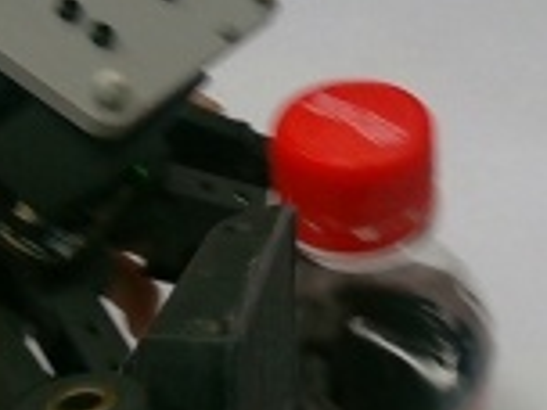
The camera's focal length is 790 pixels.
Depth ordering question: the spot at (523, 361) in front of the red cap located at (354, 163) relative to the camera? nope
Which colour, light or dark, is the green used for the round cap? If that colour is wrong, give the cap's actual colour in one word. Red
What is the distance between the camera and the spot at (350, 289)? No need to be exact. 6 inches
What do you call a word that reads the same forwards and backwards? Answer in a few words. A palindrome
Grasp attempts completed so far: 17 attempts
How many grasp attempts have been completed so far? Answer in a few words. 17 attempts
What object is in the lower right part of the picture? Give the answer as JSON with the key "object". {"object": "bottle"}
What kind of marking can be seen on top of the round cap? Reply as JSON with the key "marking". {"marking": "pale streaky lines"}
